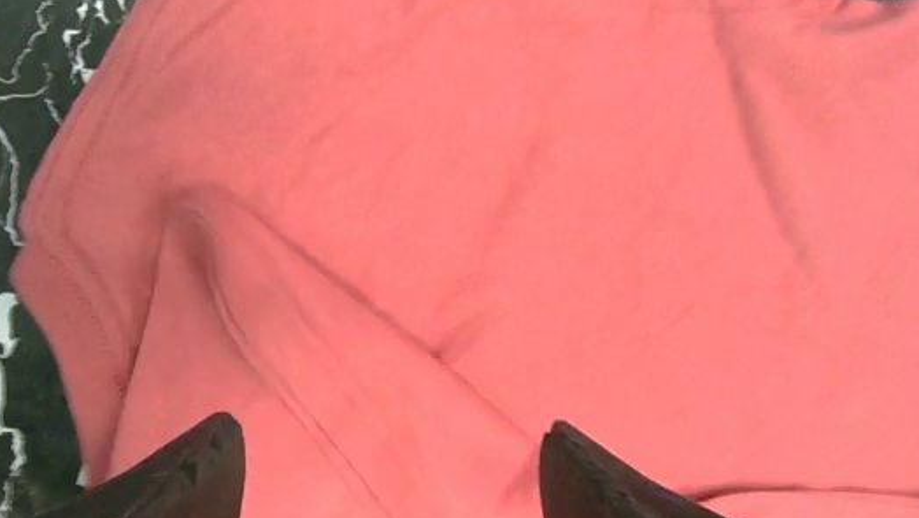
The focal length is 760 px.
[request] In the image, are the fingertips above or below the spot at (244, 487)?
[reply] above
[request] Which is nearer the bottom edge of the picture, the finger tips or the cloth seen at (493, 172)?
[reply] the finger tips
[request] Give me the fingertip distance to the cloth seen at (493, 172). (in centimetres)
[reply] about 16 centimeters
